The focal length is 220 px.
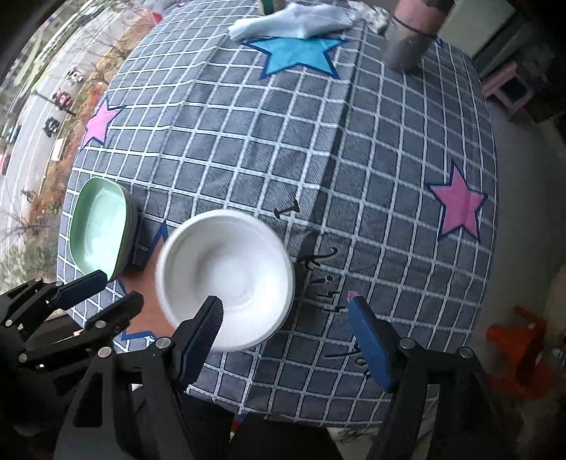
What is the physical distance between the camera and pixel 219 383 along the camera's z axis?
23.0 cm

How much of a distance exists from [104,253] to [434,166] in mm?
469

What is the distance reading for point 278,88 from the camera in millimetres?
234

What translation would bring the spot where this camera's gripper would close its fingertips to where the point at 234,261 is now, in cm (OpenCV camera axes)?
(-5.0, -1.3, 8.7)

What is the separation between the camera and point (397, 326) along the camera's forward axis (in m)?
0.225

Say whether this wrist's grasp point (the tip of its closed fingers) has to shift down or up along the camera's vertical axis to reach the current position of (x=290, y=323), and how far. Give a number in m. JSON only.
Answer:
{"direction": "down", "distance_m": 0.058}

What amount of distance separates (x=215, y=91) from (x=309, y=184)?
0.608 feet

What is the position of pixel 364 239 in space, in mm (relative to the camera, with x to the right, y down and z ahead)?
(89, 1, 228)

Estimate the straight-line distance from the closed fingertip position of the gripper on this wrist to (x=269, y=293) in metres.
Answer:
0.080

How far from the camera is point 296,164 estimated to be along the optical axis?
23.2 cm

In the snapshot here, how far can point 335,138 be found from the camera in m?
0.230

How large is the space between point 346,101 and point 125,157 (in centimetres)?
31.7

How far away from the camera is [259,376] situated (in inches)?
9.02

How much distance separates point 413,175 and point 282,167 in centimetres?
16.1

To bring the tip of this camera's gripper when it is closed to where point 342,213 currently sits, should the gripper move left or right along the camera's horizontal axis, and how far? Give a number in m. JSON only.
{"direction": "right", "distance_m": 0.063}

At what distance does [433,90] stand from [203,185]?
1.245 ft

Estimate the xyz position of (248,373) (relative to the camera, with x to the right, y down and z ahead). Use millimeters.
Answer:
(-43, 166, 230)

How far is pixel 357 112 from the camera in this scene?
23.0 cm

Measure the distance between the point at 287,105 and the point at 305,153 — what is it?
0.234 ft

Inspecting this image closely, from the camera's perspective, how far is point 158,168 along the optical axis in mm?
238

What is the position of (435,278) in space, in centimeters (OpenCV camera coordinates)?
(19.3, 5.0, 22.4)

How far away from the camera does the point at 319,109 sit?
0.232 meters
